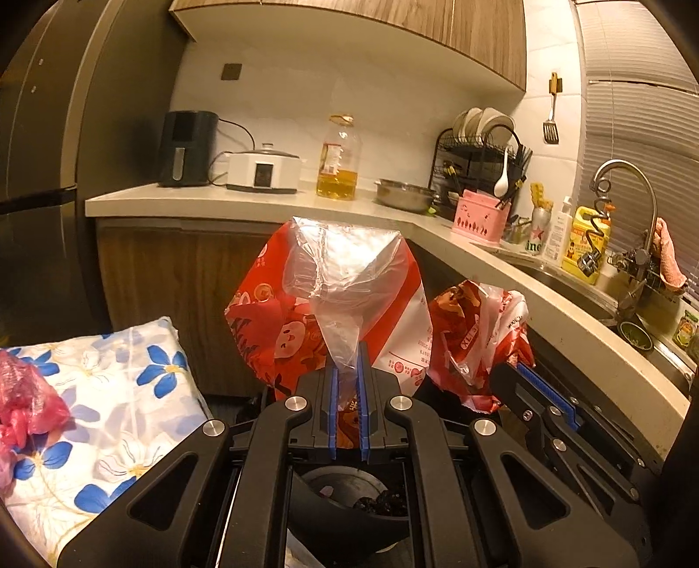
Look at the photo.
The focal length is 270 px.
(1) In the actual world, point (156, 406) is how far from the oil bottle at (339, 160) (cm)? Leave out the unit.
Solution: 94.4
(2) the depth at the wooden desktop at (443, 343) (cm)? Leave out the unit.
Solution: Can't see any wooden desktop
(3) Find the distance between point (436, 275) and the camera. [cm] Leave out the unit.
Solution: 63.6
